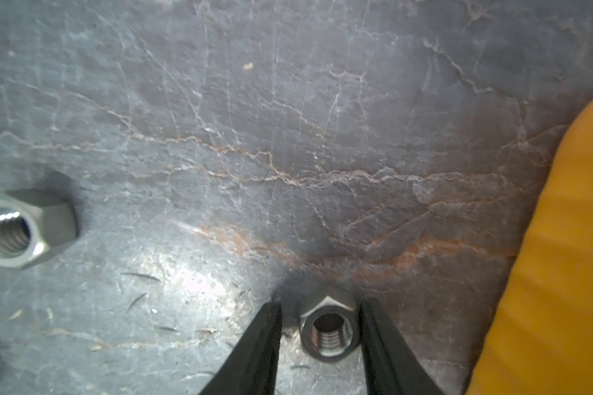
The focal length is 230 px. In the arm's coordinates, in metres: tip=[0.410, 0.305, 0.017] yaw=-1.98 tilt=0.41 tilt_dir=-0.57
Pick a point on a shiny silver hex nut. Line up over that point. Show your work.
Shiny silver hex nut: pixel (329, 309)
Spot straight below the gripper: (322, 320)
Offset right in the image: about 0.002 m
Offset up in the image: about 0.008 m
Image right, in the arm's axes = (cos(yaw), sin(yaw)) = (cos(-1.98), sin(-1.98)) = (-0.398, -0.917)
Image up, in the arm's axes = (-sin(yaw), cos(yaw)) = (0.917, -0.398)
Move = offset right * image right + offset up * image up = 0.002 * (-0.398, -0.917) + 0.008 * (0.917, -0.398) = (0.007, -0.005) m
New position = tip + move = (0.410, 0.305) + (0.007, -0.005) = (0.417, 0.300) m
Length of the move = sqrt(0.007^2 + (-0.005)^2) = 0.009 m
Lined up before moving (within 0.02 m)? 0.009 < 0.02, so yes
